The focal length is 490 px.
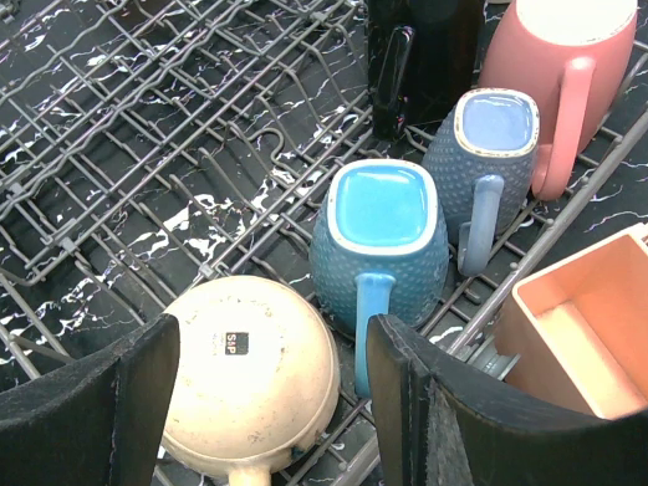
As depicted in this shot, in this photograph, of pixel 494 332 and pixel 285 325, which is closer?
pixel 285 325

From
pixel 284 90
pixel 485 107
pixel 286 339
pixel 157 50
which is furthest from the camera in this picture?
pixel 157 50

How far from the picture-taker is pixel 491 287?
318mm

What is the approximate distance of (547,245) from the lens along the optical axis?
0.24 meters

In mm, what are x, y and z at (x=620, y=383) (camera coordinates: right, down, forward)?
(167, 79, 278)

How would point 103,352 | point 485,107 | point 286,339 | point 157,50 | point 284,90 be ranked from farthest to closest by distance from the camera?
1. point 157,50
2. point 284,90
3. point 485,107
4. point 286,339
5. point 103,352

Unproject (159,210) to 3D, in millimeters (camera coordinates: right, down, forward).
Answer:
(-129, -25, 381)

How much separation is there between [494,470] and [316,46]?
0.42 metres

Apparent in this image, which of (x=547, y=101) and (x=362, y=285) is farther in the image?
(x=547, y=101)

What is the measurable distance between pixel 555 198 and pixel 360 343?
162 millimetres

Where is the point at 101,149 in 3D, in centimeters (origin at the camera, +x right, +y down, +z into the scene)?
(-19.3, -8.1, 41.8)

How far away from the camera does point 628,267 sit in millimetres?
239

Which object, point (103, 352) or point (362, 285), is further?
point (362, 285)

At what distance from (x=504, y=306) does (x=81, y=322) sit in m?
0.29

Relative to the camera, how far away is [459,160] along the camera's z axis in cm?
26.4

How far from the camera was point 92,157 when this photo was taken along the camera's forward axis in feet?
1.36

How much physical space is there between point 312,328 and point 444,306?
11.5 centimetres

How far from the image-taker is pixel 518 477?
0.06m

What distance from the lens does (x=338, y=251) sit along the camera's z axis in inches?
8.94

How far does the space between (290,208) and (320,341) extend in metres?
0.15

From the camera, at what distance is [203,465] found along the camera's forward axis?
0.21 metres

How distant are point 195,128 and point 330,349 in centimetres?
25.7

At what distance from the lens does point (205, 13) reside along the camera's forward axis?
0.47 m
